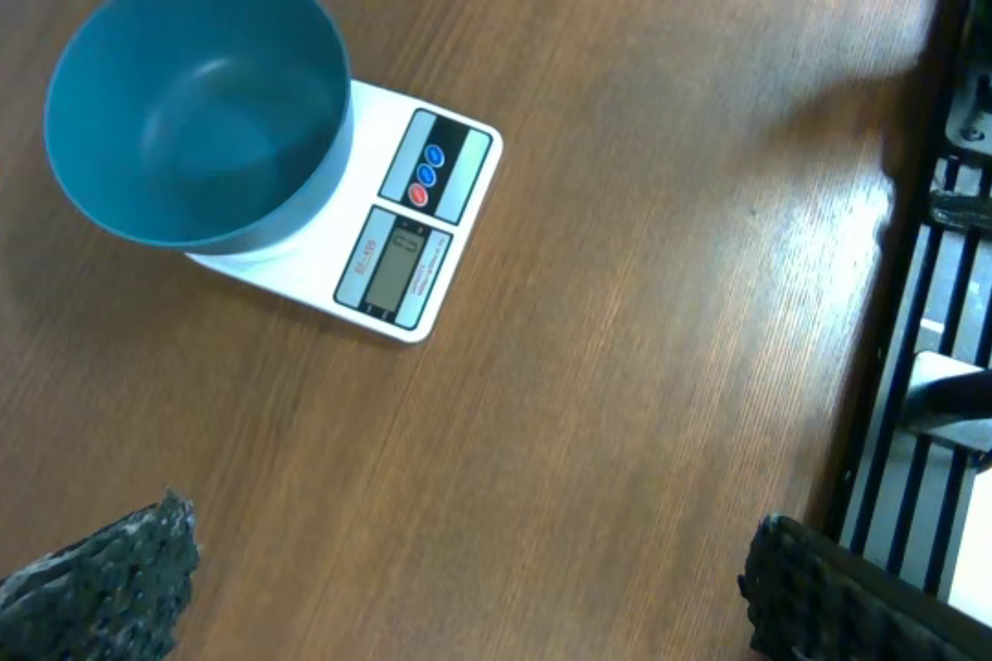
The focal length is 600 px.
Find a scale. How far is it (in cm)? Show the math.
Location: (366, 265)
Endpoints: (307, 304), (389, 92)
Apparent span = √((389 - 307)² + (304 - 92)²) = 227 px
Real span ≈ 15.3 cm
Distance = focal length · real span / apparent span = 600 · 15.3 / 227 = 40.4 cm
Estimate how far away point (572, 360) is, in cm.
37.4
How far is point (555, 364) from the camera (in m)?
0.374
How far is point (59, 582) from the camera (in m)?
0.067
